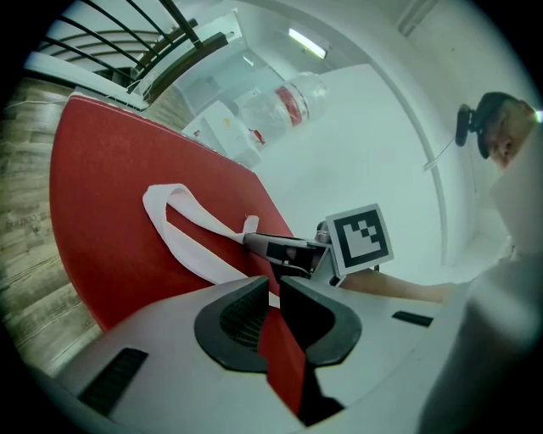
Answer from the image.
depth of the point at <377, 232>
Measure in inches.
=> 4.3
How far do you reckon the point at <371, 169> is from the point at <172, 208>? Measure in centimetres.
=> 101.0
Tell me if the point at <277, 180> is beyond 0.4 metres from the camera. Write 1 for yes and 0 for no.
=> 1
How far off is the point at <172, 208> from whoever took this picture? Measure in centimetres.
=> 11.2
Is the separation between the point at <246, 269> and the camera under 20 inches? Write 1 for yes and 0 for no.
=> 1
